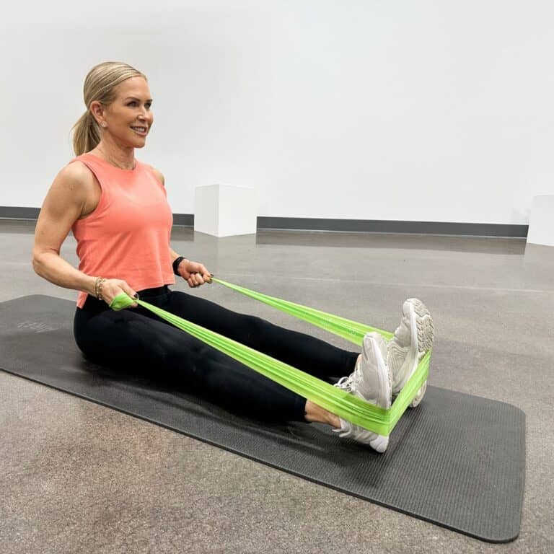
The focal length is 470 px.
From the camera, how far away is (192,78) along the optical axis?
6.49 metres

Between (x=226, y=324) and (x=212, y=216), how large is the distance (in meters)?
4.43

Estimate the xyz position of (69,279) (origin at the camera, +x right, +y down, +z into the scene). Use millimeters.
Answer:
(-642, 8, 1460)

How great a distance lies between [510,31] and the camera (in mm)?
5875

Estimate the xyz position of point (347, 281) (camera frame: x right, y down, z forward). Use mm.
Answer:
(503, 34, 3371)

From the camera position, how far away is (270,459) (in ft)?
3.81

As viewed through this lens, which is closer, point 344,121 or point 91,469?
point 91,469

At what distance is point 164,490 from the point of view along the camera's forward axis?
105cm

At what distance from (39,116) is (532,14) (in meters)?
6.81

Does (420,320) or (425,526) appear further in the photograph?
(420,320)

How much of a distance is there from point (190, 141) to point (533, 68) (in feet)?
15.0

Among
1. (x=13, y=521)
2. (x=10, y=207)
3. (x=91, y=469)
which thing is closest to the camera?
(x=13, y=521)

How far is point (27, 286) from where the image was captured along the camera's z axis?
2912 millimetres

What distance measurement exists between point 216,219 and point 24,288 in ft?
10.3

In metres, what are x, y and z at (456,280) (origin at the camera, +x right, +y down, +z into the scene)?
(1.33, 0.03, 3.49)

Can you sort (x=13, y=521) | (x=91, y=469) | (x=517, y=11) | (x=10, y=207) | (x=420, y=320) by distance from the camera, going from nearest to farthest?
(x=13, y=521)
(x=91, y=469)
(x=420, y=320)
(x=517, y=11)
(x=10, y=207)

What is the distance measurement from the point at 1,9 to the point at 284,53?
406 centimetres

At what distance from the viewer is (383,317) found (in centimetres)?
251

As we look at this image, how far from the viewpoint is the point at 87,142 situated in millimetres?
1699

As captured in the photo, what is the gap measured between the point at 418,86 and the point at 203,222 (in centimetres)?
334

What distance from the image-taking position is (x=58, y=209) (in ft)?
4.87

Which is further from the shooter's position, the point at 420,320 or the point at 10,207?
the point at 10,207

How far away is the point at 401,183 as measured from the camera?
6.47 meters
